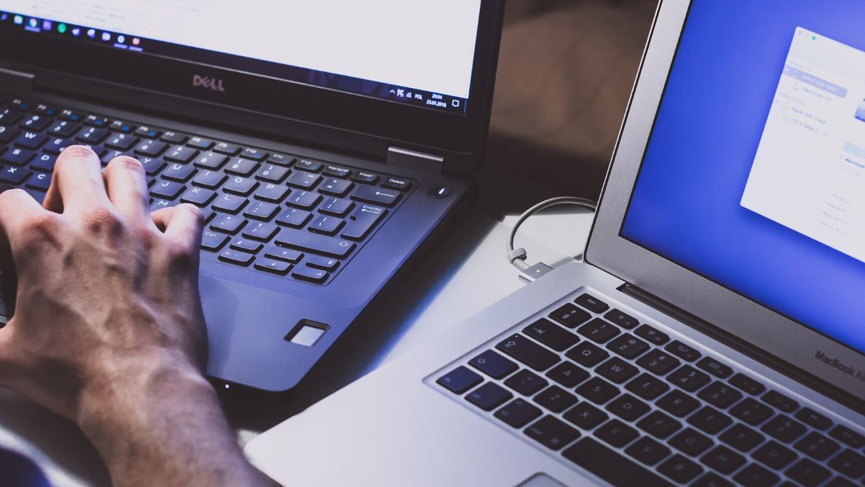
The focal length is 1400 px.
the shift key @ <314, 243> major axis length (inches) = 1.6
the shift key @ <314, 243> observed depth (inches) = 28.7
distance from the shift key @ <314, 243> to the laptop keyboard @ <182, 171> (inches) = 4.1
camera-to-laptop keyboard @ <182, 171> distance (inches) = 31.1
